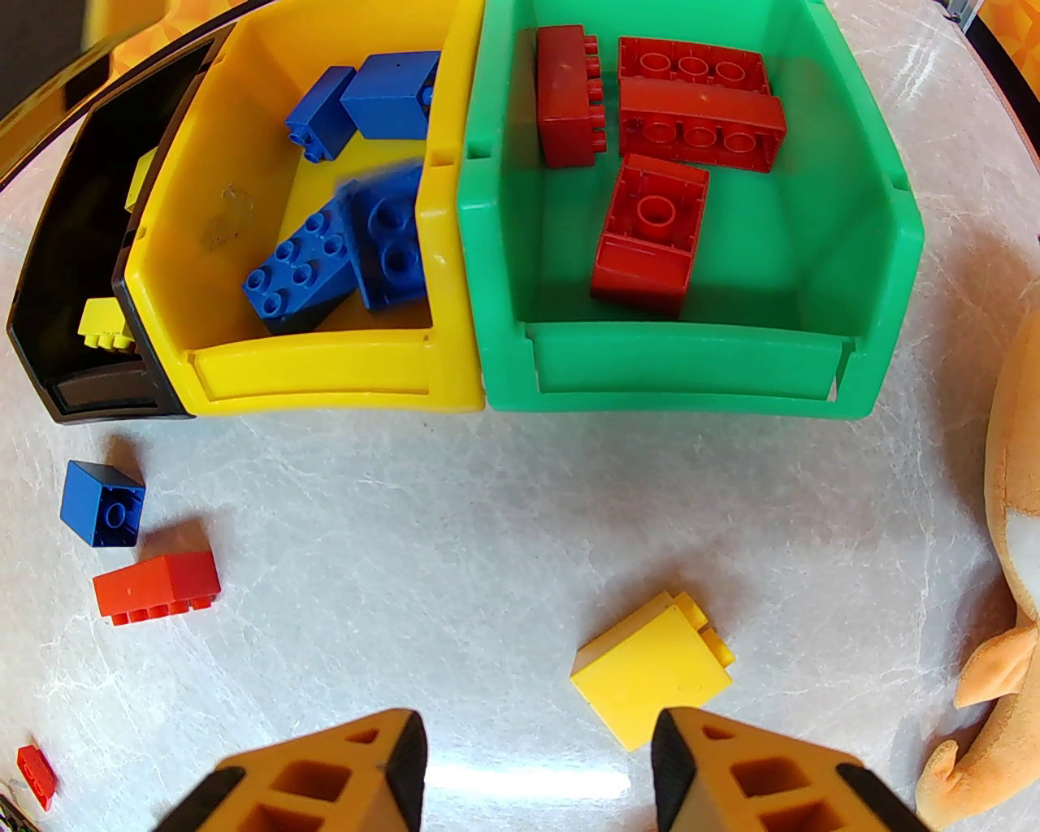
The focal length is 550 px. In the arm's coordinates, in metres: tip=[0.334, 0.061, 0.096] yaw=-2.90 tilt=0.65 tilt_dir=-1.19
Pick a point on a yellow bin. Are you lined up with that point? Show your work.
Yellow bin: pixel (232, 188)
Going straight down, the gripper lands at: (563, 633)
Gap right in the image ≈ -0.125 m
Gap up in the image ≈ 0.168 m
Image right, in the arm's axes = (cos(yaw), sin(yaw)) = (cos(-2.90), sin(-2.90)) = (-0.971, -0.239)
Image up, in the arm's axes = (-sin(yaw), cos(yaw)) = (0.239, -0.971)
Move = gap right × image right + gap up × image up = -0.125 × (-0.971, -0.239) + 0.168 × (0.239, -0.971) = (0.162, -0.133) m
Goal = tip + move = (0.334, 0.061) + (0.162, -0.133) = (0.496, -0.072) m
Distance to move = √(0.162² + (-0.133)²) = 0.210 m
Lined up (within 0.02 m)? 0.210 ≥ 0.02, so no
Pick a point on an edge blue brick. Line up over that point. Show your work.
Edge blue brick: pixel (319, 125)
Going straight down, the gripper lands at: (563, 633)
Gap right in the image ≈ -0.098 m
Gap up in the image ≈ 0.205 m
Image right, in the arm's axes = (cos(yaw), sin(yaw)) = (cos(-2.90), sin(-2.90)) = (-0.971, -0.239)
Image up, in the arm's axes = (-sin(yaw), cos(yaw)) = (0.239, -0.971)
Move = gap right × image right + gap up × image up = -0.098 × (-0.971, -0.239) + 0.205 × (0.239, -0.971) = (0.144, -0.176) m
Goal = tip + move = (0.334, 0.061) + (0.144, -0.176) = (0.478, -0.115) m
Distance to move = √(0.144² + (-0.176)²) = 0.227 m
Lined up to begin with (within 0.02 m)? 0.227 ≥ 0.02, so no
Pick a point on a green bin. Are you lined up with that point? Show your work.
Green bin: pixel (810, 249)
Going straight down, the gripper lands at: (563, 633)
Gap right in the image ≈ 0.092 m
Gap up in the image ≈ 0.129 m
Image right, in the arm's axes = (cos(yaw), sin(yaw)) = (cos(-2.90), sin(-2.90)) = (-0.971, -0.239)
Image up, in the arm's axes = (-sin(yaw), cos(yaw)) = (0.239, -0.971)
Move = gap right × image right + gap up × image up = 0.092 × (-0.971, -0.239) + 0.129 × (0.239, -0.971) = (-0.059, -0.147) m
Goal = tip + move = (0.334, 0.061) + (-0.059, -0.147) = (0.275, -0.086) m
Distance to move = √((-0.059)² + (-0.147)²) = 0.158 m
Lined up (within 0.02 m)? 0.158 ≥ 0.02, so no
